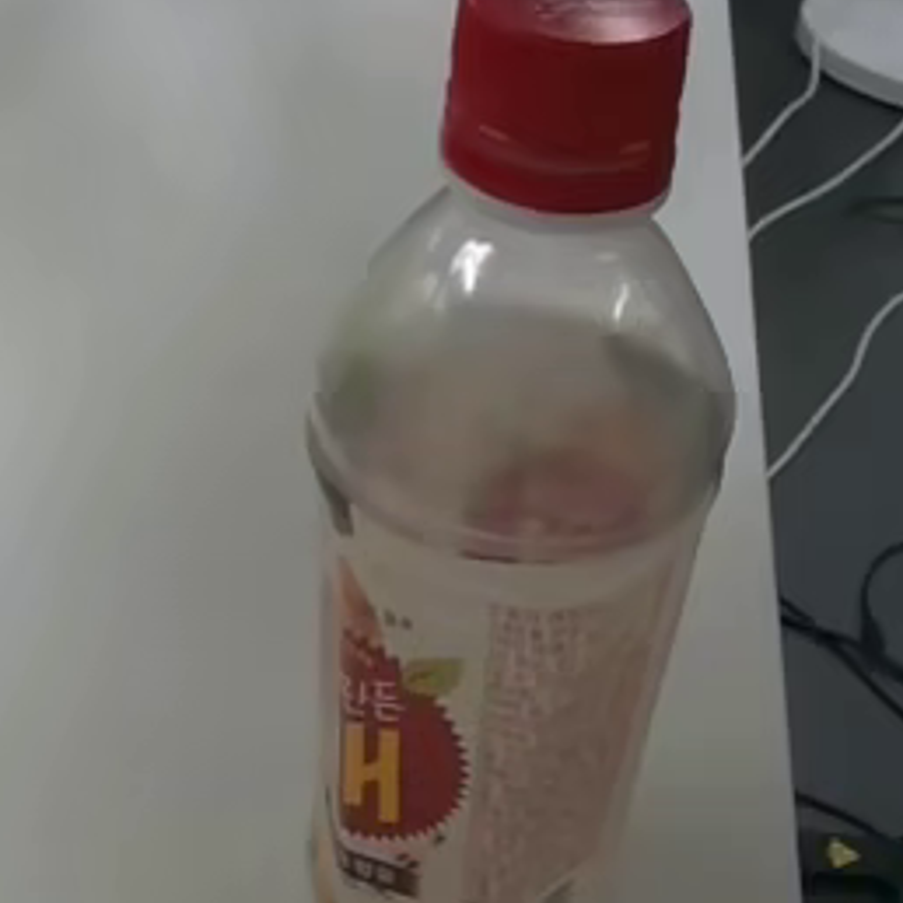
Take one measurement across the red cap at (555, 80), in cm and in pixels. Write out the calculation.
Real span ≈ 2.9 cm
Endpoints: (453, 68), (678, 96)
Span in the image = √((678 - 453)² + (96 - 68)²) = 227 px
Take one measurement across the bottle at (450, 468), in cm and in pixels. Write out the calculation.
Real span ≈ 6.3 cm
Endpoints: (308, 428), (699, 538)
Span in the image = √((699 - 308)² + (538 - 428)²) = 406 px
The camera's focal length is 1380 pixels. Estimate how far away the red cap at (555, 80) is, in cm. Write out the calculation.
Distance = focal length × real span / span in the image = 1380 × 2.9 / 227 = 17.6 cm
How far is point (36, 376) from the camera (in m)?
0.441
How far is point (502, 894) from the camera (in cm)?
26.7
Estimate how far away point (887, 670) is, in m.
1.427
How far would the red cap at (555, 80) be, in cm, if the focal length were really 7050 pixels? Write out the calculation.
Distance = focal length × real span / span in the image = 7050 × 2.9 / 227 = 90.1 cm
